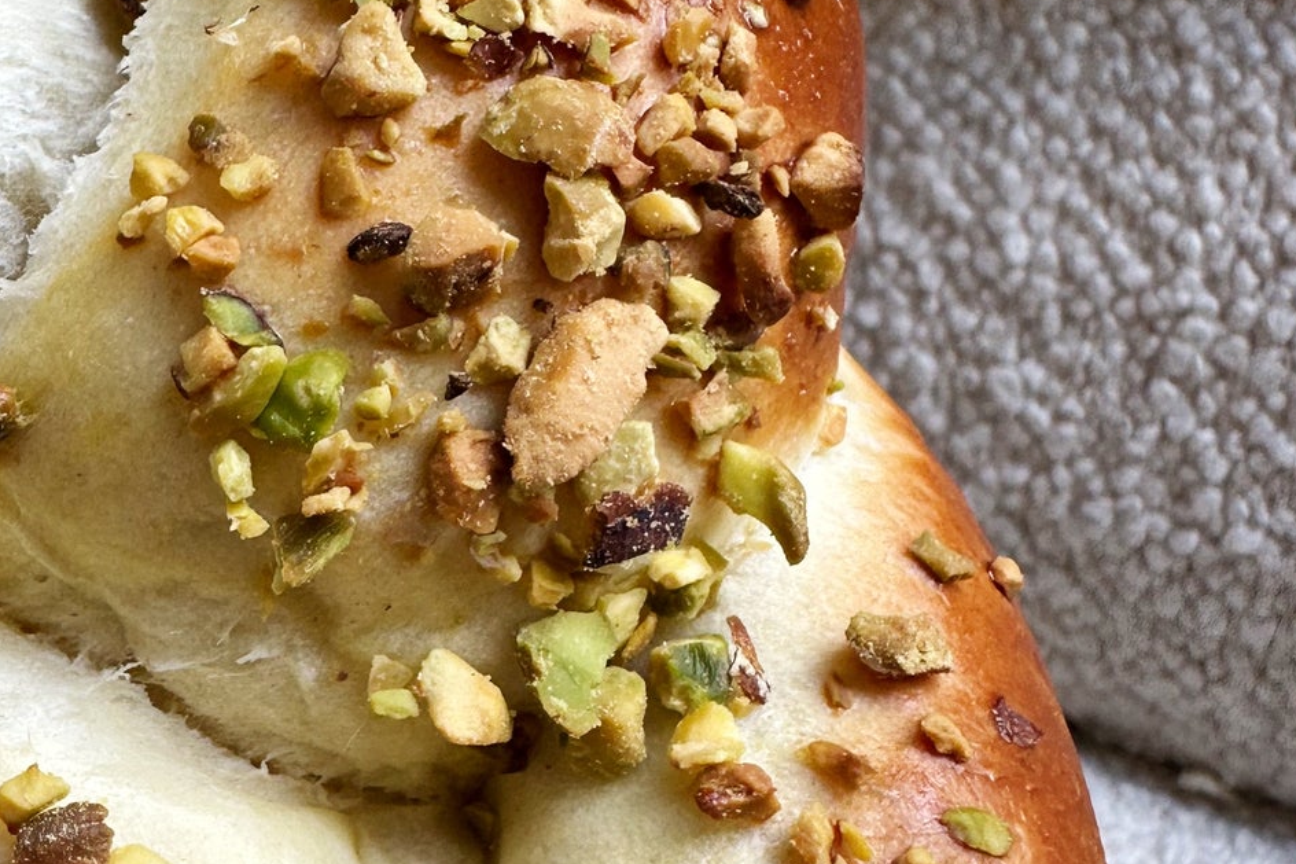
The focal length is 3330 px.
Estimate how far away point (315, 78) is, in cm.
18.6
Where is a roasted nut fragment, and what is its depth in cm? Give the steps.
Position in the image: (580, 390)
Edges: (518, 486), (637, 304)
Apparent span = √((637 − 518)² + (486 − 304)²) = 217 px
True span ≈ 1.2 cm
Distance = focal length × true span ÷ apparent span = 3330 × 1.2 ÷ 217 = 18.4 cm
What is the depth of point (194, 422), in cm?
18.5
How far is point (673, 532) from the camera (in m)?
0.187
